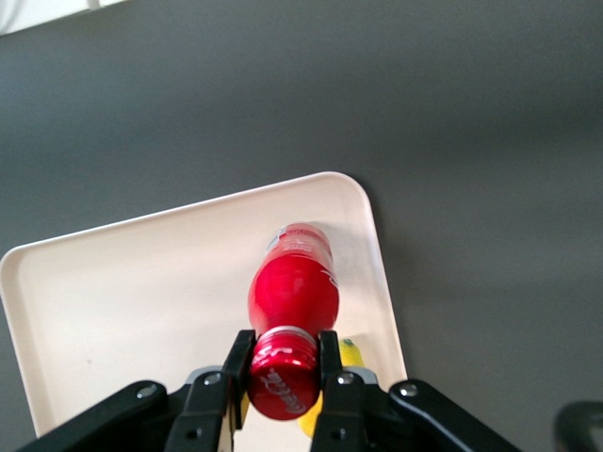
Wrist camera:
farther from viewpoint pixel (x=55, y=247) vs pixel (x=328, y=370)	Pixel (x=55, y=247)
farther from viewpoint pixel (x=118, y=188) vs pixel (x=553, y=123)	Pixel (x=118, y=188)
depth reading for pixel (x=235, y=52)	0.320 meters
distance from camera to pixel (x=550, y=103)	0.283 meters
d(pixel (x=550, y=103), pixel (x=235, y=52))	0.264 meters
